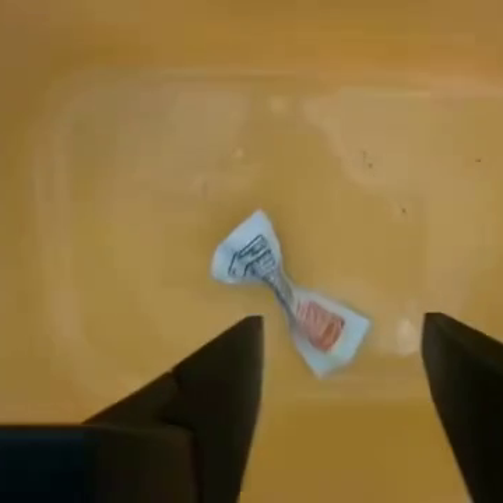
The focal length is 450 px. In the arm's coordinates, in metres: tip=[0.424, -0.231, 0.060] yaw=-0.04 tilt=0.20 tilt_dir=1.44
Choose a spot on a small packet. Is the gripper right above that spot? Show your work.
Small packet: at (329, 329)
Going straight down, the gripper lands at: (323, 279)
Gap right in the image ≈ 0.002 m
Gap up in the image ≈ -0.020 m
Image right, in the arm's axes = (cos(yaw), sin(yaw)) = (cos(-0.04), sin(-0.04)) = (0.999, -0.040)
Image up, in the arm's axes = (-sin(yaw), cos(yaw)) = (0.040, 0.999)
Move = gap right · image right + gap up · image up = 0.002 · (0.999, -0.040) + (-0.020) · (0.040, 0.999) = (0.001, -0.020) m
New position = tip + move = (0.424, -0.231) + (0.001, -0.020) = (0.425, -0.251) m
Length of the move = √(0.001² + (-0.020)²) = 0.02002 m
Lined up (within 0.02 m)? 0.02002 ≥ 0.02, so no
